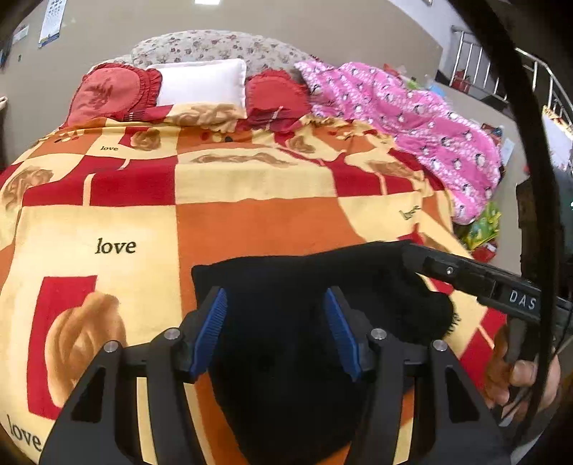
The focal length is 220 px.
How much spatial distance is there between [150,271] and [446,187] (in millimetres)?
849

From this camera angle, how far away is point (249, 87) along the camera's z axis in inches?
27.39

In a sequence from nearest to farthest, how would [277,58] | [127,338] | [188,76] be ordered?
[127,338]
[188,76]
[277,58]

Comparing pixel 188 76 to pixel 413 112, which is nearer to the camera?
pixel 188 76

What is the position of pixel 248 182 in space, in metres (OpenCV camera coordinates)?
(-0.035, -0.067, 0.283)

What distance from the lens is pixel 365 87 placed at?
95.4cm

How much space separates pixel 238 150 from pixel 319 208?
0.278m

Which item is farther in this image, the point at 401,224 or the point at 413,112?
the point at 413,112

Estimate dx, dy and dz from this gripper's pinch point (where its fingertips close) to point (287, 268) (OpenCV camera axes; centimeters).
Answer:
(0.9, -1.0, 2.5)

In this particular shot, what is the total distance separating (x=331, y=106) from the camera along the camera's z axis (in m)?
0.874

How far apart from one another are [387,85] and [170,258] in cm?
123.9

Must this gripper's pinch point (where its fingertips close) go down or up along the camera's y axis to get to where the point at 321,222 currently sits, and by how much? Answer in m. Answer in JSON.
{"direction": "up", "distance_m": 0.050}

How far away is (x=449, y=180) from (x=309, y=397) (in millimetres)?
905

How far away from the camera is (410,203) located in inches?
16.15

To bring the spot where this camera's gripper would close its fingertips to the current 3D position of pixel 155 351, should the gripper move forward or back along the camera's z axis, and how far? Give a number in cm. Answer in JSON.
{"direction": "back", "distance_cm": 6.9}

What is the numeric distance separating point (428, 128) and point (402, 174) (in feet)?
1.329

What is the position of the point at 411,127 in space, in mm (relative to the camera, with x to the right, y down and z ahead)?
(630, -491, 793)

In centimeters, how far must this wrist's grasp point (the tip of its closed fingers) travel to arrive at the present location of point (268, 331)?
2.8

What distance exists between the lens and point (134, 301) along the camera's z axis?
6.45 inches

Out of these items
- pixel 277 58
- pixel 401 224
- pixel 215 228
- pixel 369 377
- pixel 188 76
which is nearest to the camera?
pixel 369 377

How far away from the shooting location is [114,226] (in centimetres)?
20.9

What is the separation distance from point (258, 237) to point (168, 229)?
4.09 inches

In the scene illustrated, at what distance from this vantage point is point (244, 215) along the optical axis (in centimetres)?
26.5

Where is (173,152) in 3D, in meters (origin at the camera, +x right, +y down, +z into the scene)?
(-0.288, -0.228, 0.545)

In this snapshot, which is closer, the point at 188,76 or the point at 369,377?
the point at 369,377

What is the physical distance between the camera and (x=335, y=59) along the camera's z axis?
99.4 centimetres

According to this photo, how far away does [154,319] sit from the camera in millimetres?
159
